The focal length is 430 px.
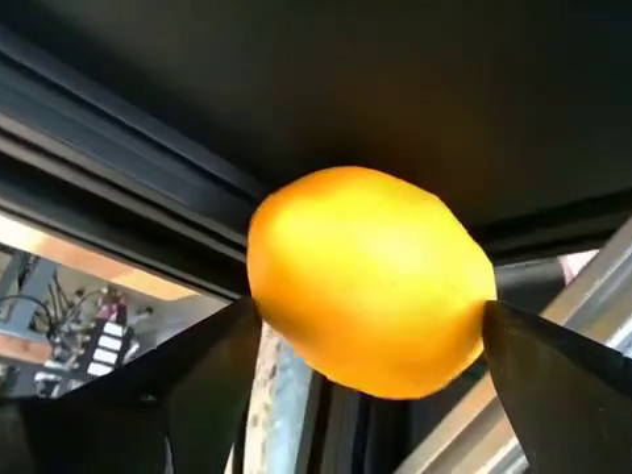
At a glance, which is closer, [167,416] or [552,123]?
[167,416]

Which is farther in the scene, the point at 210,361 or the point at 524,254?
the point at 524,254

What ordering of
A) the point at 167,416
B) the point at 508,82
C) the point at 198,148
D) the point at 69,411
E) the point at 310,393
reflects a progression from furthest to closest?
the point at 310,393 > the point at 198,148 > the point at 508,82 > the point at 167,416 > the point at 69,411

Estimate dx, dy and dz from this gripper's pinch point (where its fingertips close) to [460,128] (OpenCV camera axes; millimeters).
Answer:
(26, -48, 0)

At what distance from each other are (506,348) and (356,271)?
1.43 inches

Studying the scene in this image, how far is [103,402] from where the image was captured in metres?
0.06

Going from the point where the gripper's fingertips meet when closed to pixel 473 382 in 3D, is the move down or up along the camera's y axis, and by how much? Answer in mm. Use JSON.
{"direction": "down", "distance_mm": 26}

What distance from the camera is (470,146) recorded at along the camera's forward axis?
0.12 metres

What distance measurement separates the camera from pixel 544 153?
11.2 centimetres

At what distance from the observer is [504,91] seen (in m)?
0.10

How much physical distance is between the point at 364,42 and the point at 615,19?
0.153 feet

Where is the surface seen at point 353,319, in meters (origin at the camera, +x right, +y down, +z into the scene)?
(0.009, 0.019, 0.101)

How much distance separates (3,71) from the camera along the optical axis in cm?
10.4

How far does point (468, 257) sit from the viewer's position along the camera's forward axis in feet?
0.35

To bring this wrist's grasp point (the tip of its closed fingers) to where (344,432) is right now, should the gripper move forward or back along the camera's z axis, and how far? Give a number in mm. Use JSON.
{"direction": "forward", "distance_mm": 37}

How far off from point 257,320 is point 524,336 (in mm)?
64

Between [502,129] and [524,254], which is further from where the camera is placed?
[524,254]

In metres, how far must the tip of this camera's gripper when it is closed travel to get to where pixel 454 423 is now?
0.05

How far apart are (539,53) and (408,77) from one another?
0.03m

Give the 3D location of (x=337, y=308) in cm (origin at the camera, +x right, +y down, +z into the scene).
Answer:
(0.5, 1.7, 10.1)

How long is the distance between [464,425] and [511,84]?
0.10 metres

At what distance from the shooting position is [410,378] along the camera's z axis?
105 mm

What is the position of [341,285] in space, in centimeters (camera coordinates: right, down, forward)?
(0.6, 1.1, 10.0)

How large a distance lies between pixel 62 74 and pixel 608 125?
5.36 inches

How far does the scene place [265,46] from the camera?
96 mm

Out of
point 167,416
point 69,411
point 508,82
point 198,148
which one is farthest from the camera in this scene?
point 198,148

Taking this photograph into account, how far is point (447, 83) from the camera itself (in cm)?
9.7
